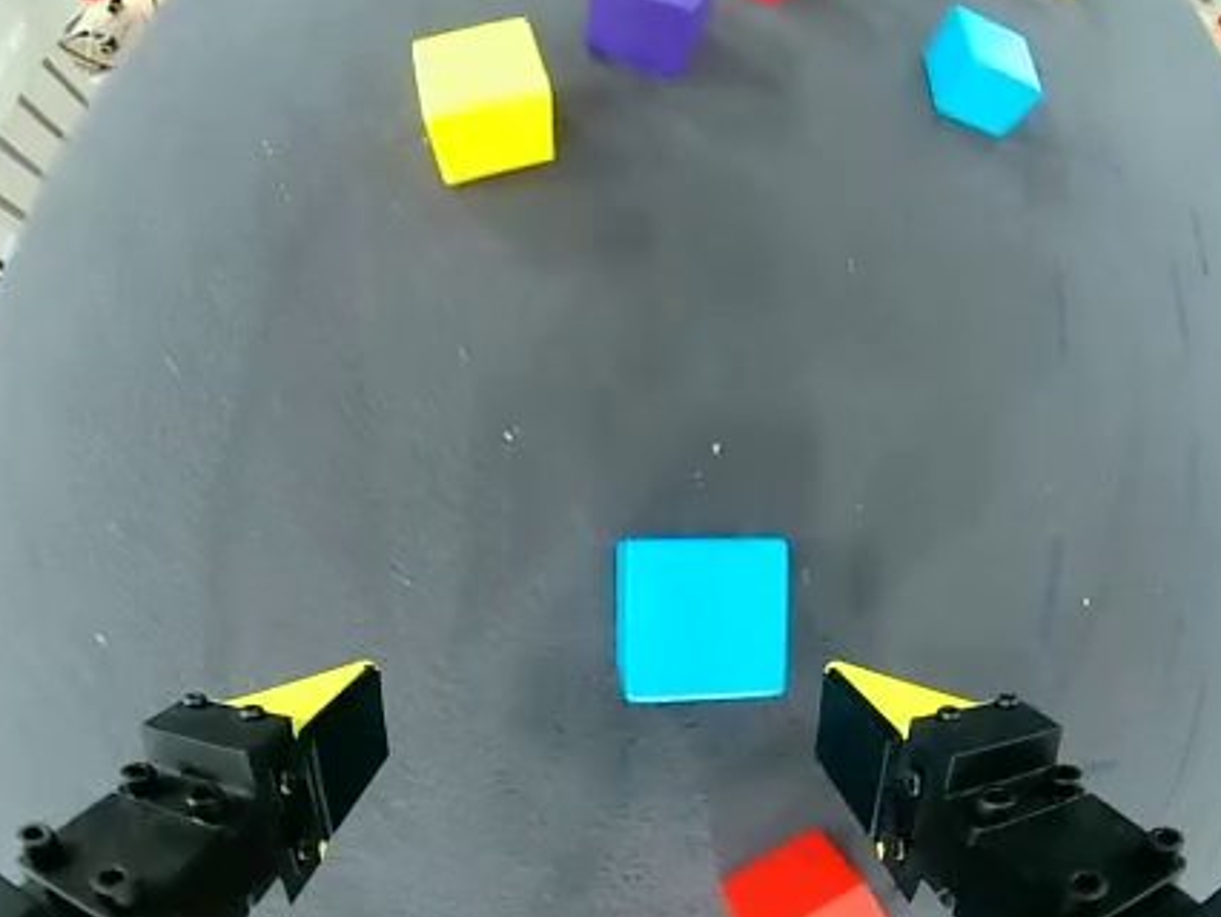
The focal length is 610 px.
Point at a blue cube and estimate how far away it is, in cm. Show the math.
Pixel: (703, 603)
Edge pixels: (617, 620), (786, 620)
Size in pixels = 786 − 617 = 169 px
True size ≈ 3.1 cm
Distance = focal length × true size / size in pixels = 610 × 3.1 / 169 = 11.2 cm
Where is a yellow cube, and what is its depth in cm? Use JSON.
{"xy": [480, 78], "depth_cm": 11.8}
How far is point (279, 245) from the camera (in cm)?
14.2
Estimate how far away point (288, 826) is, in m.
0.06
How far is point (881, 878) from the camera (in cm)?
12.8
